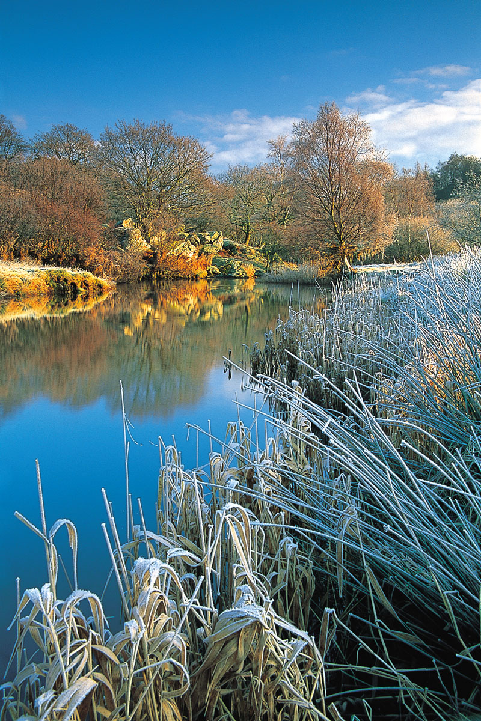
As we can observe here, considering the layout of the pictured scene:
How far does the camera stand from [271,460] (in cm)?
183

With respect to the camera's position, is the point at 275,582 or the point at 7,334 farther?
the point at 7,334

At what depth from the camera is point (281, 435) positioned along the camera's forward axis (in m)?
2.35

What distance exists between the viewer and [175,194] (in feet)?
75.7

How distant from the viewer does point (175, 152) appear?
22188mm

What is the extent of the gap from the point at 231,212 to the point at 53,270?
16.4 m

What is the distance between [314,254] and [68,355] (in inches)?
551

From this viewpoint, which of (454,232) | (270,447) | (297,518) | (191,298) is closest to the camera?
(297,518)

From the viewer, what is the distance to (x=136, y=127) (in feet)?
70.3

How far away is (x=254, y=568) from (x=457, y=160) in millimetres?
38628

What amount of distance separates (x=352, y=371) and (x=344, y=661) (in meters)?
3.03

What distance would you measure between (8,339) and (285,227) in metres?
18.0

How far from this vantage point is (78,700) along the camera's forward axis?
746 mm

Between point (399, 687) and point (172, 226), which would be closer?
point (399, 687)

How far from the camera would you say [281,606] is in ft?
4.31

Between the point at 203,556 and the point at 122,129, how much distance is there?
23.3 meters

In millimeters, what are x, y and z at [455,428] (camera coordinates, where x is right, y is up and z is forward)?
(820, -260, 1845)

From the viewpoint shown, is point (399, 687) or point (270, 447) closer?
point (399, 687)

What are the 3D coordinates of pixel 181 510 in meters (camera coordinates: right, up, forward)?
(-0.20, -0.51, 1.66)

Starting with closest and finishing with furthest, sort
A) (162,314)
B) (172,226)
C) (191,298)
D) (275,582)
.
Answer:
(275,582) → (162,314) → (191,298) → (172,226)

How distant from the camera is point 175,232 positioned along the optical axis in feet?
70.7

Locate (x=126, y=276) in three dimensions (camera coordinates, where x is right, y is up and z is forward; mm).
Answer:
(-4630, 3408, 19656)

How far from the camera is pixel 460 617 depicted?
3.73ft
